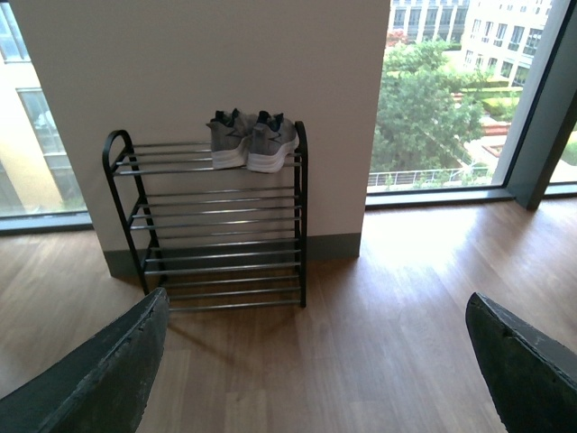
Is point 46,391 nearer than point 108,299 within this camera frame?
Yes

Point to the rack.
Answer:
[217,226]

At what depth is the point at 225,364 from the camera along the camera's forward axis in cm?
94.1

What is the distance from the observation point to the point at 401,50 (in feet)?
4.44

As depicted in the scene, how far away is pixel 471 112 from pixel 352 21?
37.45 inches

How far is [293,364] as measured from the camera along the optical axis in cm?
94.5

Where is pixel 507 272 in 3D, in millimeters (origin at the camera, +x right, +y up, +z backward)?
(770, -184, -1256)

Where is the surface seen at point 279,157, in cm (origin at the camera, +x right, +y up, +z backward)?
(-2.3, 14.8, -84.3)

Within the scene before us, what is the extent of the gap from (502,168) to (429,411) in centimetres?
132.0

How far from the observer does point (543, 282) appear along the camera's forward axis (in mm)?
1216

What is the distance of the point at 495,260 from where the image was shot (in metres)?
1.31

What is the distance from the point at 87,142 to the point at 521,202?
1795 millimetres

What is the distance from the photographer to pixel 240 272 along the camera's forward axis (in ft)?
4.06

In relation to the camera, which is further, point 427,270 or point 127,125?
point 427,270

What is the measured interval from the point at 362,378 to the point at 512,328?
0.93m

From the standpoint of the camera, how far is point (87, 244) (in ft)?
4.52

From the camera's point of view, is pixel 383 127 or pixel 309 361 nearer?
pixel 309 361

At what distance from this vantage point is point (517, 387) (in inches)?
3.15
